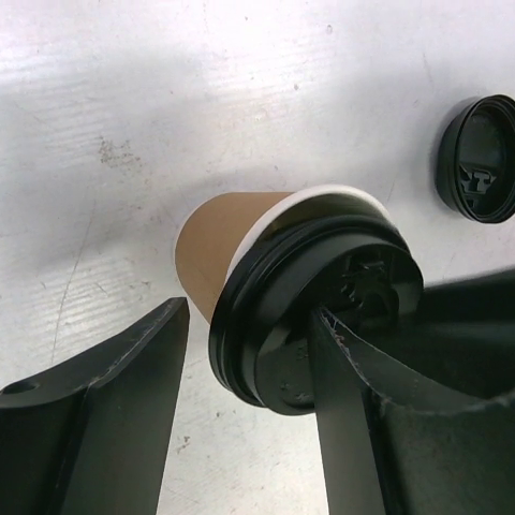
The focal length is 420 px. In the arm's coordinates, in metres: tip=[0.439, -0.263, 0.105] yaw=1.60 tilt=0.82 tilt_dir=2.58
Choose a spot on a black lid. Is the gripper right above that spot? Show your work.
Black lid: pixel (487, 145)
Going straight down, the gripper lands at: (245, 310)
Offset right in the image ≈ 0.249 m
Offset up in the image ≈ 0.065 m
Image right, in the arm's axes = (cos(yaw), sin(yaw)) = (cos(1.60), sin(1.60)) = (-0.029, 1.000)
Image up, in the arm's axes = (-sin(yaw), cos(yaw)) = (-1.000, -0.029)
Move = offset right * image right + offset up * image up = 0.249 * (-0.029, 1.000) + 0.065 * (-1.000, -0.029) = (-0.072, 0.247) m
Target = tip + move = (0.439, -0.263) + (-0.072, 0.247) = (0.367, -0.016) m
Distance to move = sqrt((-0.072)^2 + 0.247^2) = 0.257 m
Lined up (within 0.02 m)? 0.257 >= 0.02, so no
